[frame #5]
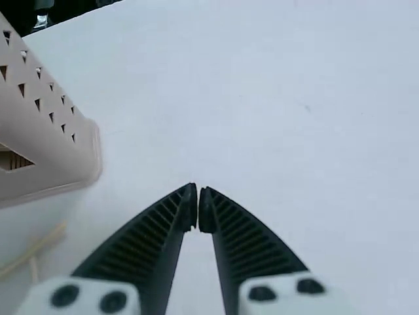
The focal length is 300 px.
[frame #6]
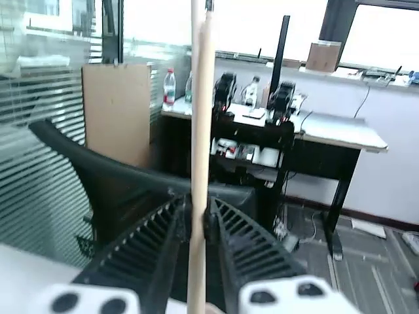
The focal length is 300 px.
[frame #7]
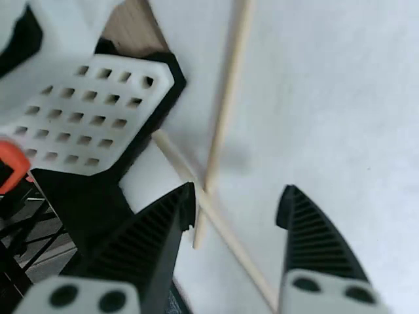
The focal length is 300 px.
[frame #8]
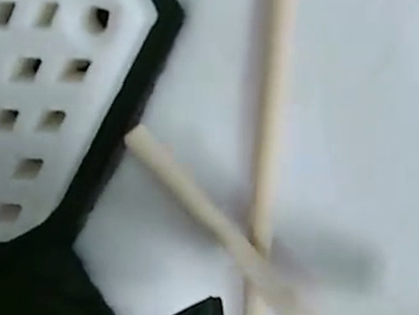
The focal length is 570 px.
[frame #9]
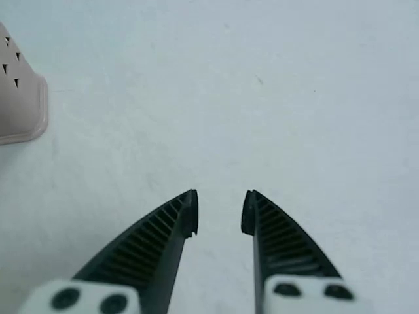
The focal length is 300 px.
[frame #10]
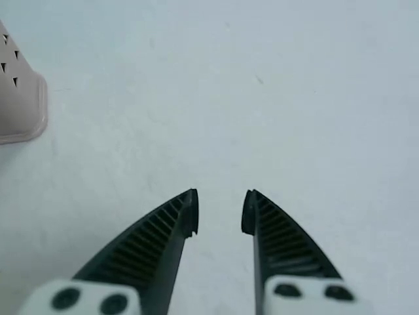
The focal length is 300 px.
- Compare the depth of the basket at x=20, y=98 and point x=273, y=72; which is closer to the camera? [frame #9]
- Of the basket at x=20, y=98 and point x=273, y=72, nearest the camera position is the basket at x=20, y=98.
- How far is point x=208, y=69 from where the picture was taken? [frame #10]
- In camera coordinates, point x=208, y=69 has a depth of 292 millimeters.
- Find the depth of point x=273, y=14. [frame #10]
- Along the camera's viewing axis, point x=273, y=14 is 324 millimeters out.
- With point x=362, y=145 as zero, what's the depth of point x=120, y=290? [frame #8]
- Point x=120, y=290 sits deeper in the scene than point x=362, y=145, by 25 millimeters.
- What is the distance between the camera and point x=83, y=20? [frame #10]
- Point x=83, y=20 has a depth from the camera of 309 millimeters.
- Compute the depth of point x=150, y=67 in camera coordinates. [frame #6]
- Along the camera's viewing axis, point x=150, y=67 is 1348 millimeters out.
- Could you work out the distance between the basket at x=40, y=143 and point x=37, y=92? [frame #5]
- The segment joining the basket at x=40, y=143 and point x=37, y=92 has a length of 33 millimeters.
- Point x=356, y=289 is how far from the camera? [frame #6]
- Measured from the camera, point x=356, y=289 is 1607 millimeters away.
